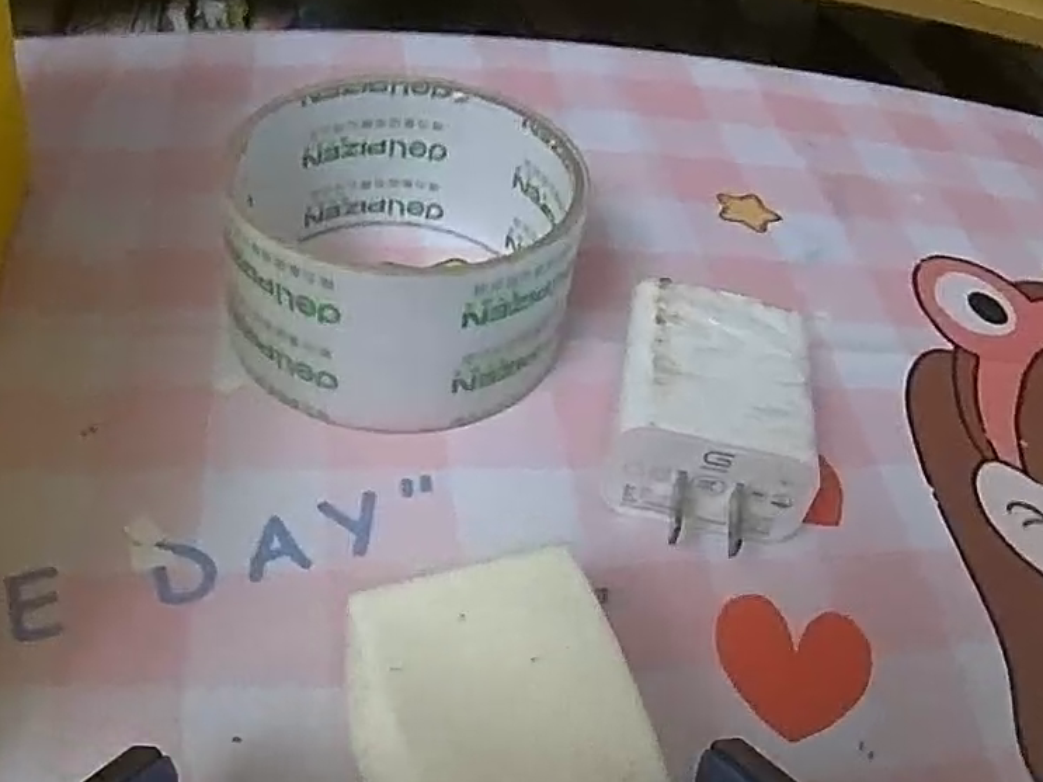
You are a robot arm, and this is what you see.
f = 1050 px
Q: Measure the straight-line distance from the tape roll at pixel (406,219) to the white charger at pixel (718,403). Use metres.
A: 0.11 m.
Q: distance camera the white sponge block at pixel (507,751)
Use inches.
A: 6 in.
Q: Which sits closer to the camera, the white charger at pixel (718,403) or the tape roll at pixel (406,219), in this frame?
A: The white charger.
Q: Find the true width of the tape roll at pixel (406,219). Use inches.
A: 3 in.
